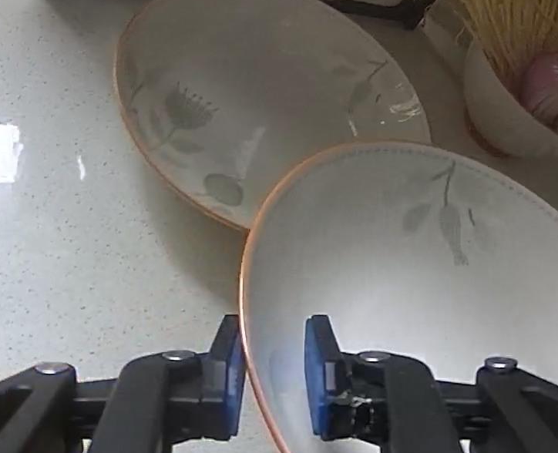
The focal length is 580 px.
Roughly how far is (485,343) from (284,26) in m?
0.235

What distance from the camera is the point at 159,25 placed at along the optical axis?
1.004 ft

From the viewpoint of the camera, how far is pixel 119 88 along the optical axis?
0.265m

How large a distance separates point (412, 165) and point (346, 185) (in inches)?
1.33

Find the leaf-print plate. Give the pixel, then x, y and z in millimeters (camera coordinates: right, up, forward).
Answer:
[433,251], at (63, -10, 230)

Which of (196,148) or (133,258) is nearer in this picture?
(133,258)

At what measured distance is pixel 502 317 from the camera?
227 mm

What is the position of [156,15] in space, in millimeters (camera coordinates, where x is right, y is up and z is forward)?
(-69, 117, 302)

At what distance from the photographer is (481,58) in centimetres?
35.5

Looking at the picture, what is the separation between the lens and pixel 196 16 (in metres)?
0.324

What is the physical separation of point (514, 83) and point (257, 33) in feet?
0.567

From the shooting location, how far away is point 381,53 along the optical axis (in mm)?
359

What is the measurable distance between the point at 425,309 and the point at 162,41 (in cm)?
20.4

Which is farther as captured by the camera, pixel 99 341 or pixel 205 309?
pixel 205 309

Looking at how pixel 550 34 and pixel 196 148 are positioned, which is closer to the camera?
pixel 196 148

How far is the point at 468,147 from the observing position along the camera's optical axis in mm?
402

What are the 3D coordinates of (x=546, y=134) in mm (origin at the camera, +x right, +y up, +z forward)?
(173, 58, 343)

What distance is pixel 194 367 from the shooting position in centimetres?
10.6
